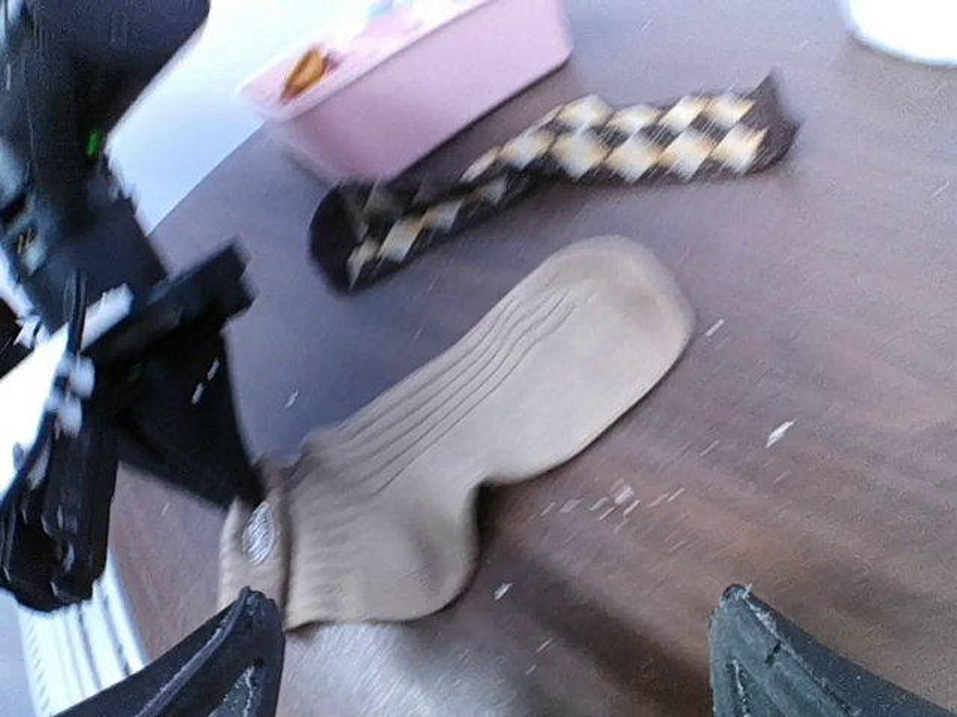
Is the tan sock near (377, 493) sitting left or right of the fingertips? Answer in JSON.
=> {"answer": "left"}
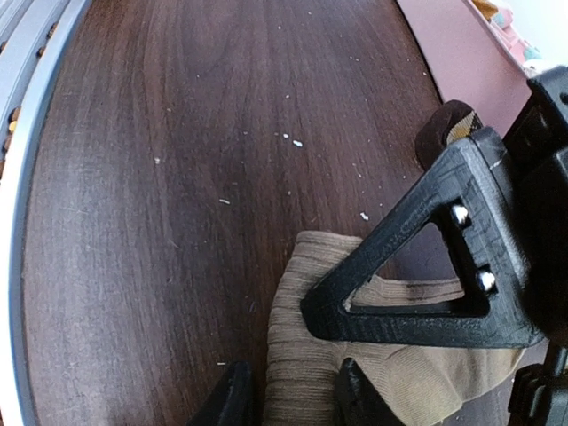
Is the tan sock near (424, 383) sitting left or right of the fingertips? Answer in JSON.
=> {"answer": "right"}
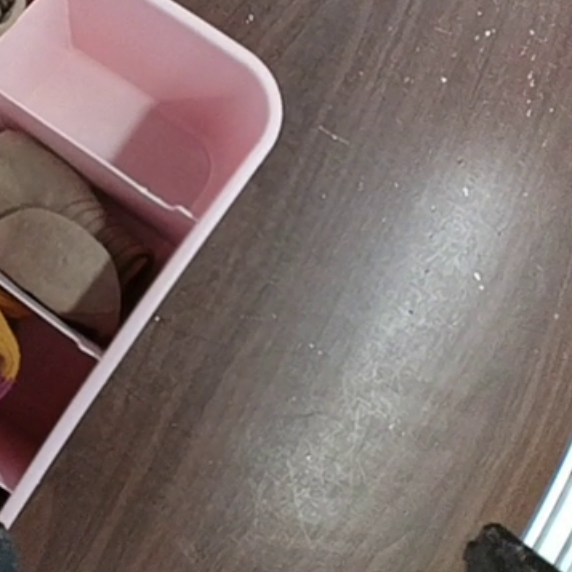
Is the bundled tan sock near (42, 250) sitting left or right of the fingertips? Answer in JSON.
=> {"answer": "left"}
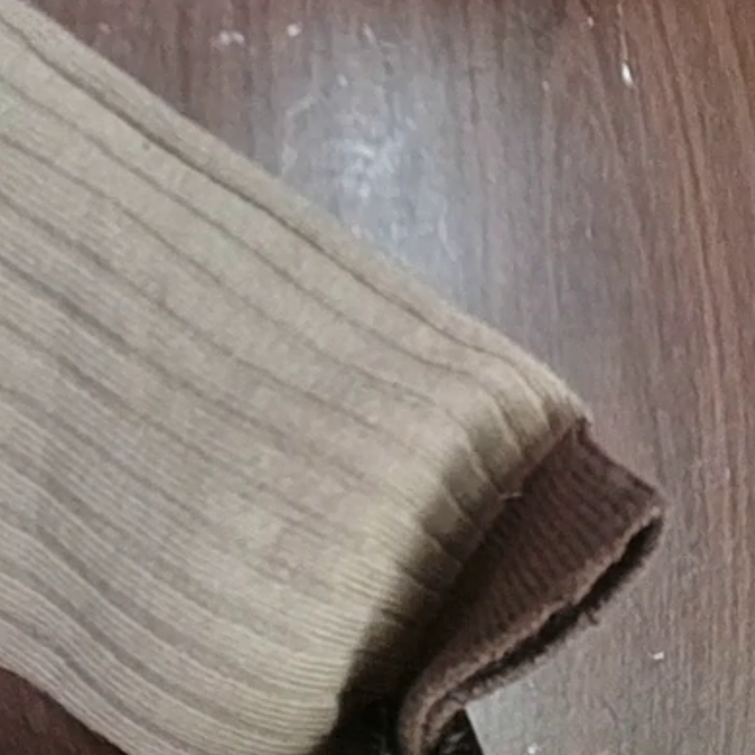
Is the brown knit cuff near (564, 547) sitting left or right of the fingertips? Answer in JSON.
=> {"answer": "right"}
